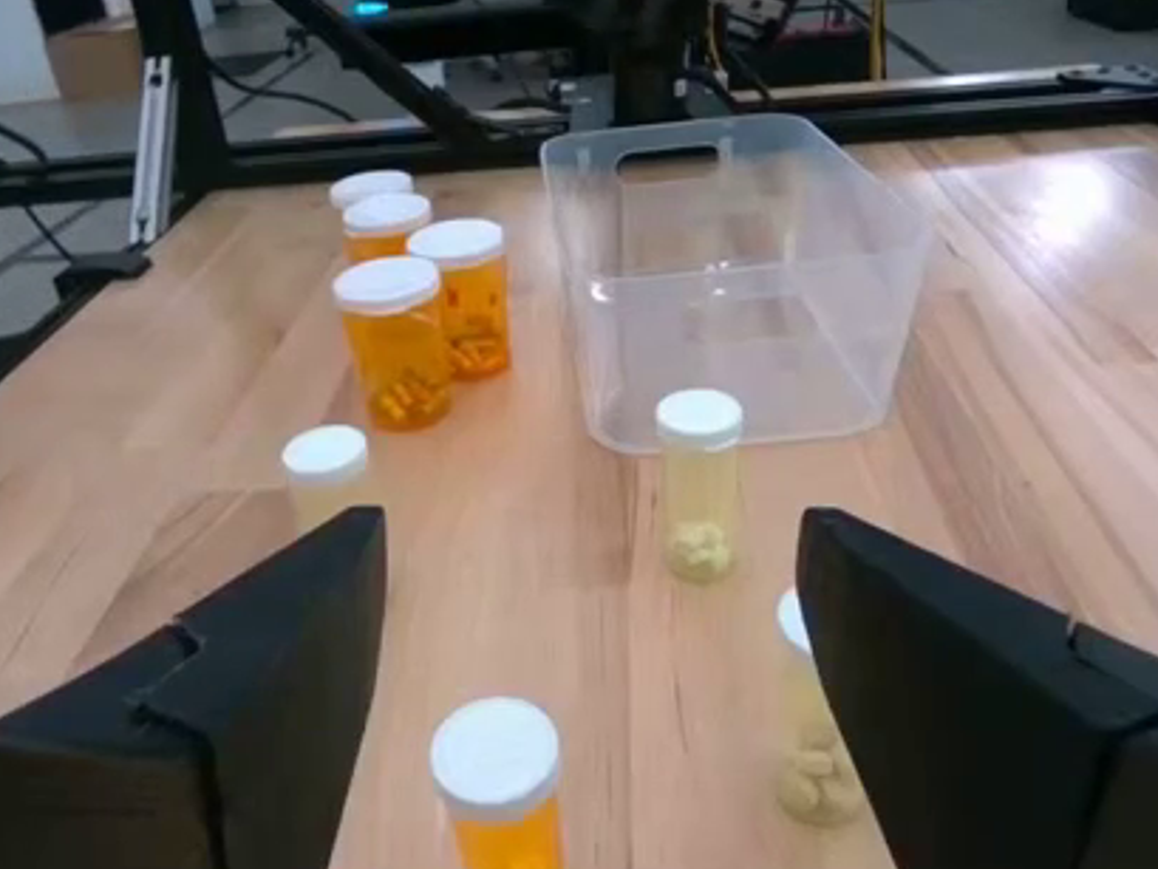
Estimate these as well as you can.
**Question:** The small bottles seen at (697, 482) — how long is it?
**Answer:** about 6.2 cm

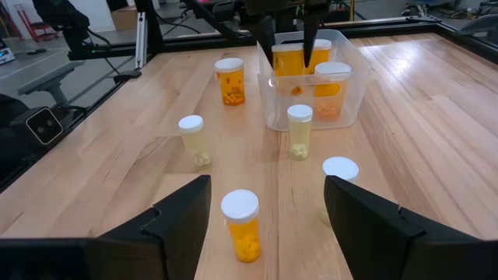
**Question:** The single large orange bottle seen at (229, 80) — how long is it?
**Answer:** about 7.4 cm

